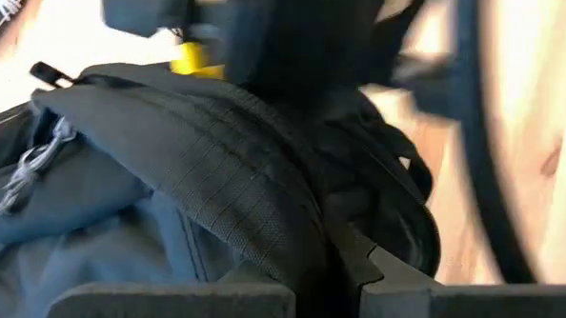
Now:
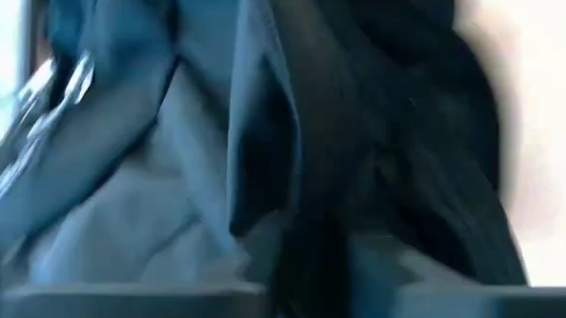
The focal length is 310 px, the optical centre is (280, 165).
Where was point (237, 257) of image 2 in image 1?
on the gripper
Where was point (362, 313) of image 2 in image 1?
on the gripper
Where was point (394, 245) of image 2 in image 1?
on the gripper
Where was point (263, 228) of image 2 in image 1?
on the gripper
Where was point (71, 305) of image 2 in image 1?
on the gripper
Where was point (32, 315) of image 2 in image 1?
on the gripper
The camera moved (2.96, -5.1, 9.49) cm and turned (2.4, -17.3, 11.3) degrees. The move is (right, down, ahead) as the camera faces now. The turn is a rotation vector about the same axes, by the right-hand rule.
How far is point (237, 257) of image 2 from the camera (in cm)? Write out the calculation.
In image 1: it moves with the camera, so can't triangulate
Depth by eye ~ 6.7 cm
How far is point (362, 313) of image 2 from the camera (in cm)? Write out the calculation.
In image 1: it moves with the camera, so can't triangulate
Depth by eye ~ 7.8 cm
